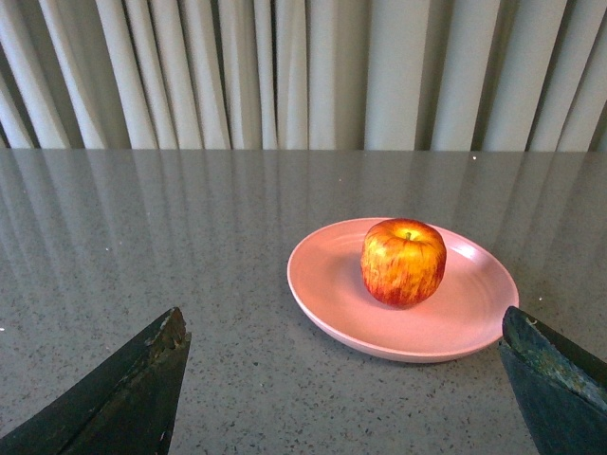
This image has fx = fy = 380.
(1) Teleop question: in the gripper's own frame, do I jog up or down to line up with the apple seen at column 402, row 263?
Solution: down
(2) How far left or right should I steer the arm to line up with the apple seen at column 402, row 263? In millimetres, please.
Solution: 67 millimetres right
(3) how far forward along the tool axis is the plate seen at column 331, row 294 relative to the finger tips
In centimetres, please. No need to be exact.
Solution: 19 centimetres
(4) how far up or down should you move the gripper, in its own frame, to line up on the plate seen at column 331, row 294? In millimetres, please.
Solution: 148 millimetres down
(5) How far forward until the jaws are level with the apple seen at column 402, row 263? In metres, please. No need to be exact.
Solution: 0.16 metres
